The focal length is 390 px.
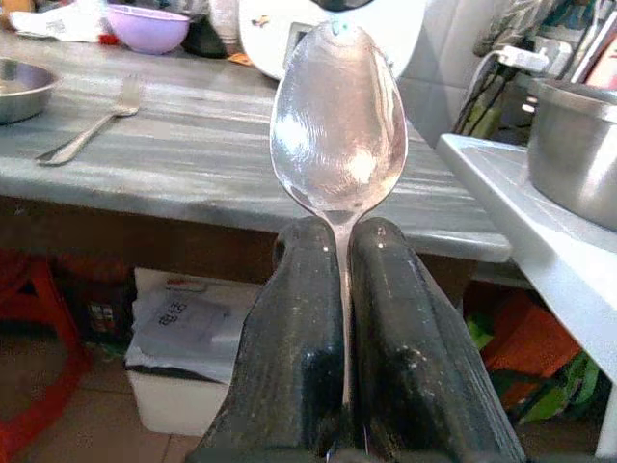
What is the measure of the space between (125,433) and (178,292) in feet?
1.067

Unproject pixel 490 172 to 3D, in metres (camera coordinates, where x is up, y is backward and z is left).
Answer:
(0.061, -0.452, -0.210)

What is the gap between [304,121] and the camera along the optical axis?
123mm

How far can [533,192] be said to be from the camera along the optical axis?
0.416 meters

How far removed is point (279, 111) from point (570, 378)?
99.0cm

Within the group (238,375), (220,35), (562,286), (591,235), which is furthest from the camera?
(220,35)

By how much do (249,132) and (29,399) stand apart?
83.0cm

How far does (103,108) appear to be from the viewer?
0.392m

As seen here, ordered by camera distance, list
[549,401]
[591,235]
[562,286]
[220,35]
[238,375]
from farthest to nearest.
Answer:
[549,401], [220,35], [591,235], [562,286], [238,375]

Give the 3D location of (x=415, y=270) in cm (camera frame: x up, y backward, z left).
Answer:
(-0.8, -7.2, -2.0)

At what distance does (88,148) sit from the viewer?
12.15 inches

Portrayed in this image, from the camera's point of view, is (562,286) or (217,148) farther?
(217,148)

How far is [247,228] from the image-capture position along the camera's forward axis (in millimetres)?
282

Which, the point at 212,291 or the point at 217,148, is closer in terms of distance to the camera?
the point at 217,148

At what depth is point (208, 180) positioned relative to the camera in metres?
0.293

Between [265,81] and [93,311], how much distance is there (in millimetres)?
712

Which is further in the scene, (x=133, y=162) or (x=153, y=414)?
(x=153, y=414)

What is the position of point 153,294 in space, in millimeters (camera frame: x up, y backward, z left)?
(-147, -817, 327)

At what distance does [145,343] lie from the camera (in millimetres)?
716

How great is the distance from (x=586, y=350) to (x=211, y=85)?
0.532m

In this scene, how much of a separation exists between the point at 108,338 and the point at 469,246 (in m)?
0.995

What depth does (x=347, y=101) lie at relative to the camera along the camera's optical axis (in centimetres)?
12.2

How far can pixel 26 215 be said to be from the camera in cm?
30.5
